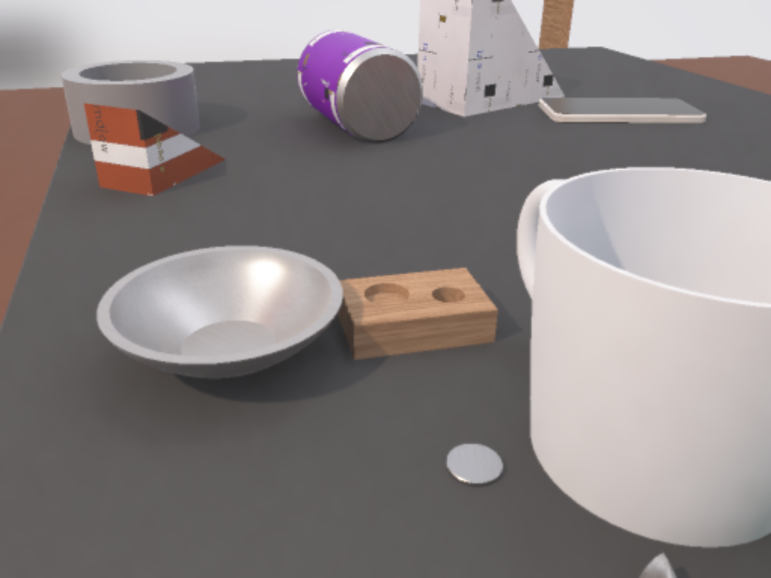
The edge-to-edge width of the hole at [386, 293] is 2.0 centimeters.
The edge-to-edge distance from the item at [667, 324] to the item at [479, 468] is 1.3 centimeters.
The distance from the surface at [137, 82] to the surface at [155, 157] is 11.9 centimeters.
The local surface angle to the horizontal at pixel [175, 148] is 90°.
